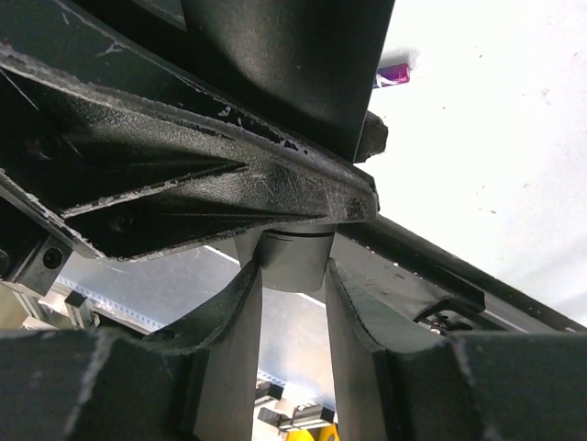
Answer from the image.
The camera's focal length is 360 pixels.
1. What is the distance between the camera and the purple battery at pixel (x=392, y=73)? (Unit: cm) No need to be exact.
Estimated at 20 cm.
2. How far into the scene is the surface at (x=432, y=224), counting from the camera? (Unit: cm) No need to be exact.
The depth is 29 cm.
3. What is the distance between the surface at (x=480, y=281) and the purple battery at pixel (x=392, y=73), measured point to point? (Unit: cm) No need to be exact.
Somewhere around 21 cm.
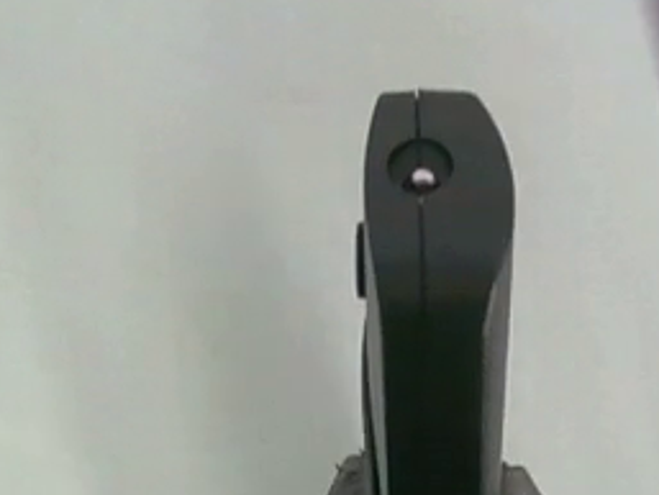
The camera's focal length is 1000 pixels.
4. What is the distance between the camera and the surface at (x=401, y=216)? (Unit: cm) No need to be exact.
Estimated at 9 cm.
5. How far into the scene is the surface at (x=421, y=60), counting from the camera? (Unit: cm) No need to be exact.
The depth is 53 cm.
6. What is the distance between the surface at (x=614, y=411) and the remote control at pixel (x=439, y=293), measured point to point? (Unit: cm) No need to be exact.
Somewhere around 53 cm.
